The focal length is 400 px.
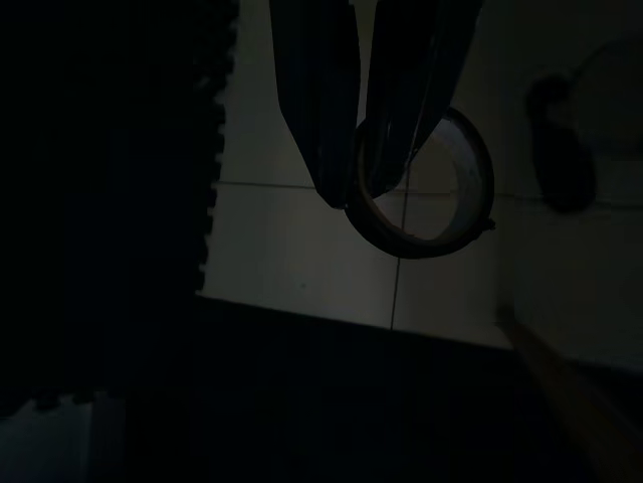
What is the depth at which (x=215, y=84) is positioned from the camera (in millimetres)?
827

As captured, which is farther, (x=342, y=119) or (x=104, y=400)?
(x=104, y=400)

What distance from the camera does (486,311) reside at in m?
0.644

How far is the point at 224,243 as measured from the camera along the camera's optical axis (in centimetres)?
85.4

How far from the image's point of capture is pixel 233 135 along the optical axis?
2.750ft

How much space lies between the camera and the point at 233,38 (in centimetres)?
84.2

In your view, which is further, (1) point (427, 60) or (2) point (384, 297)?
(2) point (384, 297)

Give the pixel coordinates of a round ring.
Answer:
(472, 171)

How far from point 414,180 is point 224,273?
1.446ft

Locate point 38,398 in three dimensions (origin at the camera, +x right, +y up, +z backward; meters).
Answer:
(-0.489, -0.260, -0.680)

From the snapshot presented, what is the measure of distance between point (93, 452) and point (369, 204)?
1037 millimetres

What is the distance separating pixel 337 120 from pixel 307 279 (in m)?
0.706

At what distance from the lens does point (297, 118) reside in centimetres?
7.6

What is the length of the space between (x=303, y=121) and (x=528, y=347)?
21.49 inches

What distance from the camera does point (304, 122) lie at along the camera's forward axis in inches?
2.96

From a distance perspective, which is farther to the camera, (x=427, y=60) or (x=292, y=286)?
(x=292, y=286)

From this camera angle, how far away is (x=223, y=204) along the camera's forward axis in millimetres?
847

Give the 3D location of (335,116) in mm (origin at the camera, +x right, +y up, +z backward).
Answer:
(2, 24, -73)
